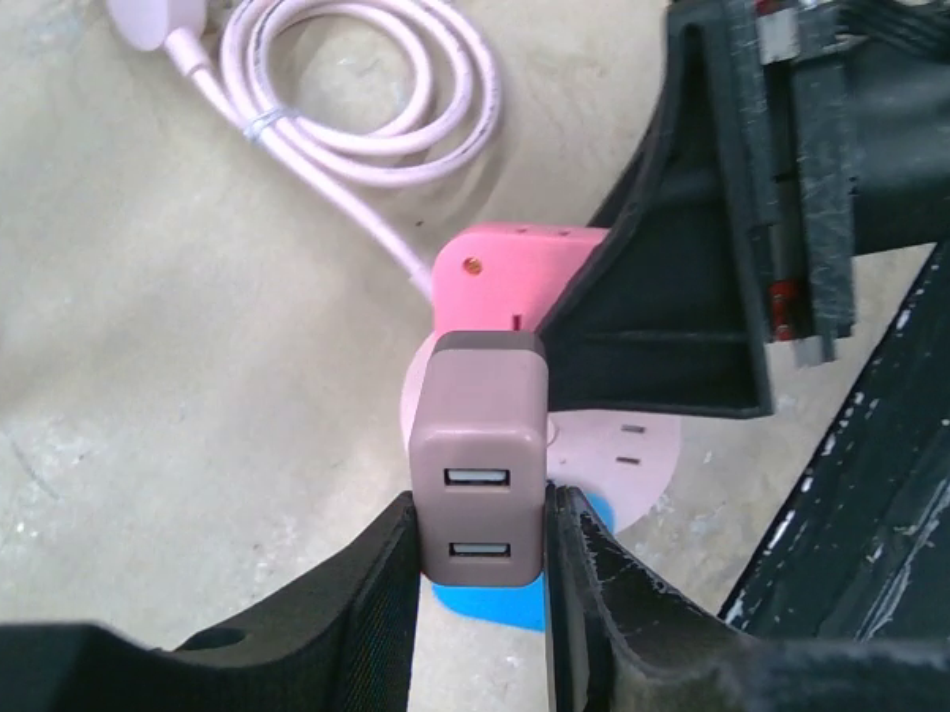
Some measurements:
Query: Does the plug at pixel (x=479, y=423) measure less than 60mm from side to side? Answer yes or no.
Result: yes
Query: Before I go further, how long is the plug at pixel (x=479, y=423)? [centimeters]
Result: around 5.3cm
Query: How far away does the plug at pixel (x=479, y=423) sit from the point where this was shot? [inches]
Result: around 5.0in
